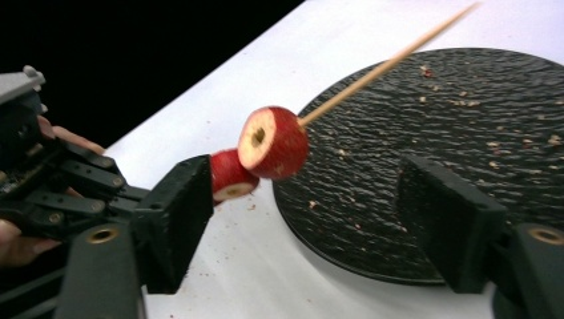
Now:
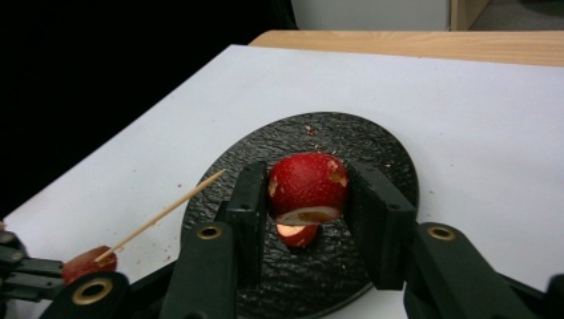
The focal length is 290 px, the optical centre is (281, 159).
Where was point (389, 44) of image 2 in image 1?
out of view
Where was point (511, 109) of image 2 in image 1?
out of view
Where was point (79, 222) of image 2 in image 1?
[153, 169]
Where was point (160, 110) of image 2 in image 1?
[232, 66]
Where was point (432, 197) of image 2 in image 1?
out of view
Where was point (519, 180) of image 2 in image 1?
out of view
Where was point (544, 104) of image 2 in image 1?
out of view
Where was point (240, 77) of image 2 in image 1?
[321, 29]
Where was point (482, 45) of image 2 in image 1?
out of view
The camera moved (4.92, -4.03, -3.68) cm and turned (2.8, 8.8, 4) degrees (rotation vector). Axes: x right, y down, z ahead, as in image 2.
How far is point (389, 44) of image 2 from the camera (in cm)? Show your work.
Same point in image 1: out of view, so can't triangulate
Estimated depth ≈ 41.7 cm
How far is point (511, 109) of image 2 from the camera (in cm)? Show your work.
Same point in image 1: out of view, so can't triangulate
Estimated depth ≈ 24.7 cm
